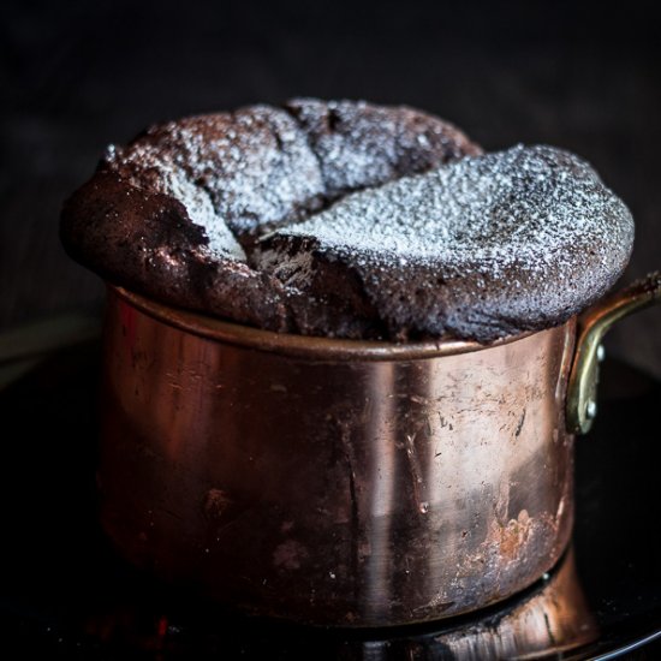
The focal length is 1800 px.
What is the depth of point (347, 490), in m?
0.45
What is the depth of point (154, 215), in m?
0.47
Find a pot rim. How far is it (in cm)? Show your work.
Position in the image: (302, 340)
Edges: (111, 293), (543, 329)
Size in pixels = √((543 − 111)² + (329 − 293)²) = 433 px
Physical size ≈ 10.6 cm
Depth = focal length × physical size ÷ size in pixels = 1800 × 10.6 ÷ 433 = 44.1 cm
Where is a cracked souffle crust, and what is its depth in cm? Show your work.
Position in the image: (350, 225)
Edges: (66, 206), (629, 244)
Size in pixels = √((629 − 66)² + (244 − 206)²) = 564 px
Physical size ≈ 15.0 cm
Depth = focal length × physical size ÷ size in pixels = 1800 × 15.0 ÷ 564 = 47.9 cm
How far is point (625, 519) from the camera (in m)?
0.52
